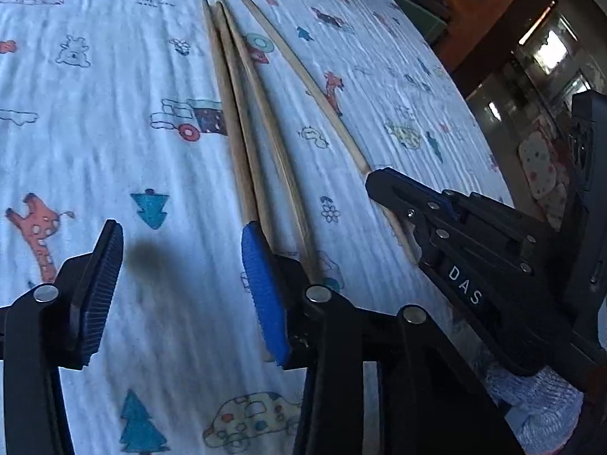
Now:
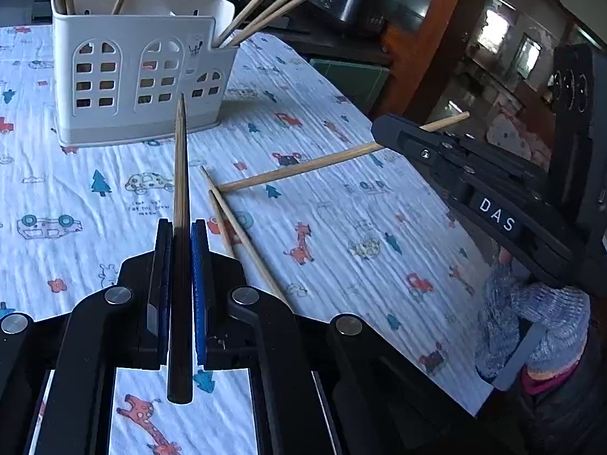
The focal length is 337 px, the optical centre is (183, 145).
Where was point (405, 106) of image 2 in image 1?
[455, 64]
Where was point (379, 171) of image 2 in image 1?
[426, 77]
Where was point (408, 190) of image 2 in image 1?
[455, 109]
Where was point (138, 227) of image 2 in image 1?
[131, 12]
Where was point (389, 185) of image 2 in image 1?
[435, 94]
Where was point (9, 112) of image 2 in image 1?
out of view
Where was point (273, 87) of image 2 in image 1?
out of view
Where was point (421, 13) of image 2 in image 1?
out of view
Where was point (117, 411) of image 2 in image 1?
[7, 212]
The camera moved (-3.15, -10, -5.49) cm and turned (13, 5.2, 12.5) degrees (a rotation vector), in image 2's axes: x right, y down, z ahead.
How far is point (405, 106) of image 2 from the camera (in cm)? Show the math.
Same point in image 1: (455, 64)
Lens distortion: too large to triangulate
Estimated depth ≈ 100.0 cm
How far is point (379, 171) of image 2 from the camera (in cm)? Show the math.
Same point in image 1: (426, 77)
Lens distortion: too large to triangulate
Estimated depth ≈ 41.5 cm
